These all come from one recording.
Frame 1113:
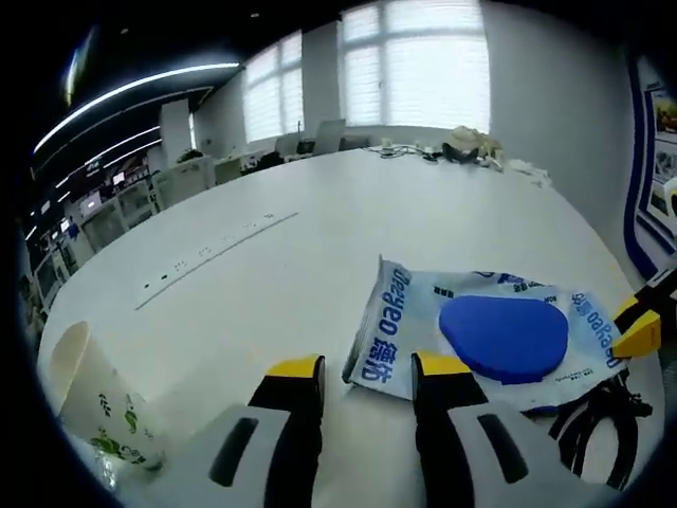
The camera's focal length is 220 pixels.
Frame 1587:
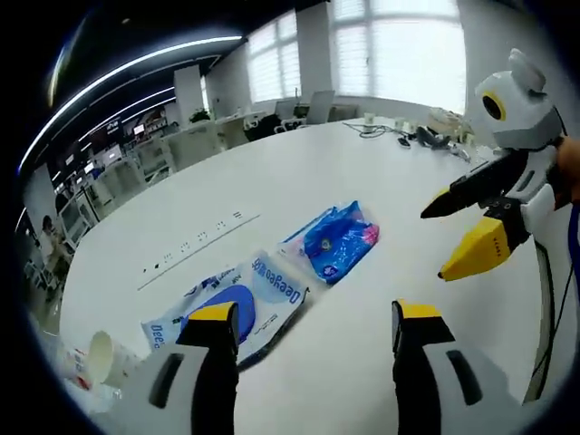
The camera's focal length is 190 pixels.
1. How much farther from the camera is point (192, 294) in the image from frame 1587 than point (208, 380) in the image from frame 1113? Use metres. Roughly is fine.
0.10
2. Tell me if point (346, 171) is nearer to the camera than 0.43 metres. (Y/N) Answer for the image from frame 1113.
N.
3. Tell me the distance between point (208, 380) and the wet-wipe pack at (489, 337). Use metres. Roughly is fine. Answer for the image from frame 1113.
0.19
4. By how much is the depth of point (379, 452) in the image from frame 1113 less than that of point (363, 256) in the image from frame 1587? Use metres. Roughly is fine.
0.19
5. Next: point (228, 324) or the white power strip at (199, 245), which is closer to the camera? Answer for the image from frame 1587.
point (228, 324)
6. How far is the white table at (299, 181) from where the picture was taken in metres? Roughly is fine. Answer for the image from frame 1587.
0.47
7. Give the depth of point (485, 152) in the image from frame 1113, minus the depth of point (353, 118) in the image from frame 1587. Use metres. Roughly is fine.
-0.97
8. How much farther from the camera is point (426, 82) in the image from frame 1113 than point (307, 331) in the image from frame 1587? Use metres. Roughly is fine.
1.45
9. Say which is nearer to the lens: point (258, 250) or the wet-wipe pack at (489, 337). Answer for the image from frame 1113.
wet-wipe pack at (489, 337)
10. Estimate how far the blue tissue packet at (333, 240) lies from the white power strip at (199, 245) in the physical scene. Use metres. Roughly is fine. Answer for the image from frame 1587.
0.24
